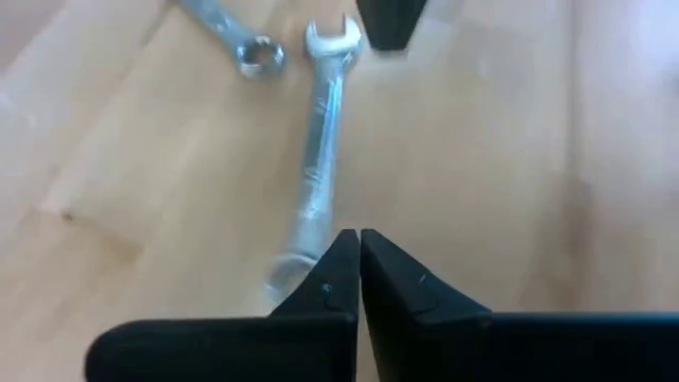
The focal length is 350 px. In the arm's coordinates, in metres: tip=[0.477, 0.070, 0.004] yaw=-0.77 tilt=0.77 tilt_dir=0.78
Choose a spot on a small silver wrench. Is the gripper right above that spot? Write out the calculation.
Small silver wrench: pixel (319, 139)
Where the gripper would land: (366, 256)
Gap right in the picture: about -0.018 m
Gap up in the picture: about 0.047 m
Picture right, in the arm's axes = (cos(yaw), sin(yaw)) = (cos(-0.77), sin(-0.77)) = (0.718, -0.696)
Picture up, in the arm's axes = (-sin(yaw), cos(yaw)) = (0.696, 0.718)
Move = gap right * picture right + gap up * picture up = -0.018 * (0.718, -0.696) + 0.047 * (0.696, 0.718) = (0.020, 0.046) m
Target = tip + move = (0.477, 0.070) + (0.020, 0.046) = (0.497, 0.116) m
Length of the move = sqrt(0.020^2 + 0.046^2) = 0.050 m
Lined up (within 0.02 m)? 0.050 >= 0.02, so no
